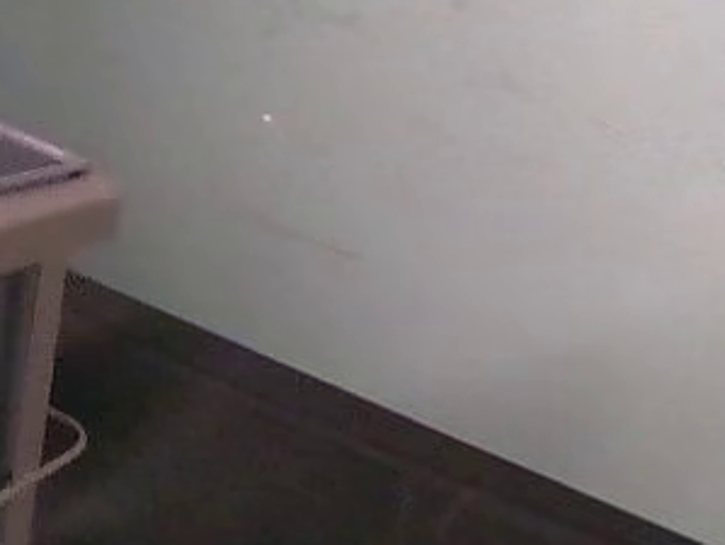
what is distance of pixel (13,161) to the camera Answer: 26.0 centimeters
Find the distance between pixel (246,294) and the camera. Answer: 87.3 centimeters
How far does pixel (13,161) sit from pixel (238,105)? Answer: 57.0 centimeters
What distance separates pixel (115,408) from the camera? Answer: 44.9 centimeters
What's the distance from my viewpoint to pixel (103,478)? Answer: 40.2 centimeters
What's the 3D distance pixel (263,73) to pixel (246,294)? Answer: 19.9 centimeters
